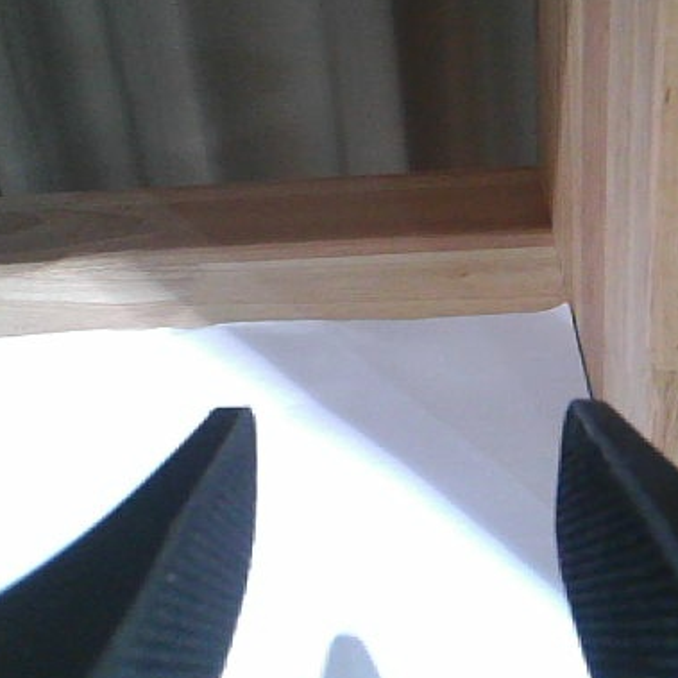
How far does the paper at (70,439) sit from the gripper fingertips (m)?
about 0.199 m

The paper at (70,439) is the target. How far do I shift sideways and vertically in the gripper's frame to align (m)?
0.105 m to the left, 0.088 m down

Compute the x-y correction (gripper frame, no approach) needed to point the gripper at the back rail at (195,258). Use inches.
3.5 in to the left, 2.9 in down

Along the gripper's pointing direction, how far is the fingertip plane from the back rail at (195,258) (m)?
about 0.261 m

